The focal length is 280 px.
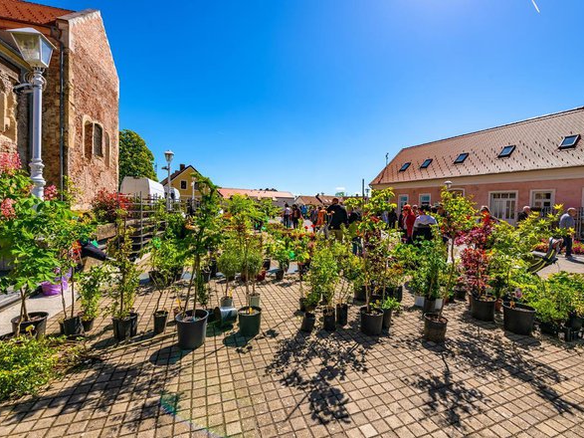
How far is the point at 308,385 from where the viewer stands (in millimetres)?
2967

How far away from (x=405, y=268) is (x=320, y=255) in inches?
83.2

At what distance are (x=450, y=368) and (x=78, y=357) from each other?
443 centimetres

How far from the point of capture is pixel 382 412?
2.60 meters

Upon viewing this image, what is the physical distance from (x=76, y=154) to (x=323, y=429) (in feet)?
47.3

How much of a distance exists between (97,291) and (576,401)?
5877 millimetres

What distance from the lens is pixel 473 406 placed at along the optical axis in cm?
268

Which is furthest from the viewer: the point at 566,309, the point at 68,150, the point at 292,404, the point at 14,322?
the point at 68,150

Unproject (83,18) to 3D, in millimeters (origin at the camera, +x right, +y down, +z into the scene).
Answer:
(-9131, -8780, 12313)

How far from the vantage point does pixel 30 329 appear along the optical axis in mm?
3298

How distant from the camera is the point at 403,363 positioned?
341 cm

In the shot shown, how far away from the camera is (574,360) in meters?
3.49

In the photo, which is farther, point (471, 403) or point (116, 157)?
point (116, 157)

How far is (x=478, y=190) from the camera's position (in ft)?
64.2

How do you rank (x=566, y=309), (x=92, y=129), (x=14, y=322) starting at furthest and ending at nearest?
(x=92, y=129), (x=566, y=309), (x=14, y=322)

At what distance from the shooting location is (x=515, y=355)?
3600mm

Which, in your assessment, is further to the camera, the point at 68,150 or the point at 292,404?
the point at 68,150

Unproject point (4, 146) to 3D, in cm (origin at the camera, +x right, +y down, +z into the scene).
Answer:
(-951, -239, 937)

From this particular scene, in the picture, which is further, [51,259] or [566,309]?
[566,309]

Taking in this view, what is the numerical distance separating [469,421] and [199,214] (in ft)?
11.7

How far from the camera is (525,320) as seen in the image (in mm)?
4163

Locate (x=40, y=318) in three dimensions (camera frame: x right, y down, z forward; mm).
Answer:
(-3292, 1297, 3696)

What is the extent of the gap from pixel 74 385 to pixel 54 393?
16 cm
